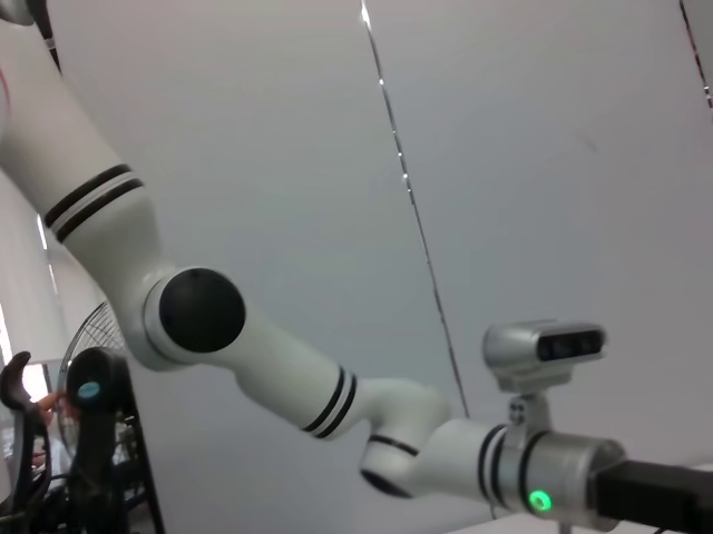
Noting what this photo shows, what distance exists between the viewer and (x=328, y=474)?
32.98 inches

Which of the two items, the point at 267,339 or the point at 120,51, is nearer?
the point at 267,339

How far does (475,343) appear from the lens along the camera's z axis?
33.99 inches

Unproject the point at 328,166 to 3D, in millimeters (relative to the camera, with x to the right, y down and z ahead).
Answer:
(-46, -133, 872)

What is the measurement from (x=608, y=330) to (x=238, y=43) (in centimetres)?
60.1

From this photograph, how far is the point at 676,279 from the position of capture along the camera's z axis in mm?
874

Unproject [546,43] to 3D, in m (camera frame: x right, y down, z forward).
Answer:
(0.237, -0.292, 0.882)

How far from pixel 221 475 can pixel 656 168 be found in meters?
0.676

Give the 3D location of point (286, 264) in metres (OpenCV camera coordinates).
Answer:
(-0.098, -0.006, 0.863)

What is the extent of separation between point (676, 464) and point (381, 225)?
478 millimetres

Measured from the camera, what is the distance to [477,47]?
34.68 inches

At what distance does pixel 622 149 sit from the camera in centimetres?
88.0

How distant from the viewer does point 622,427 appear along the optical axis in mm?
857

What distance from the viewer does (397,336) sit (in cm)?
86.2

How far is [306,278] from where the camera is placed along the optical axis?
0.863 metres

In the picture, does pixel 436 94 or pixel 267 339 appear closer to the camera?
pixel 267 339

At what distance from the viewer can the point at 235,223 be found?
2.832 feet

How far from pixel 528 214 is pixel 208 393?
1.528 ft

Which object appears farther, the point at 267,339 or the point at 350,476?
the point at 350,476

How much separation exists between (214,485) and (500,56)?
654 mm

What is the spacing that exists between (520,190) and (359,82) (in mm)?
252
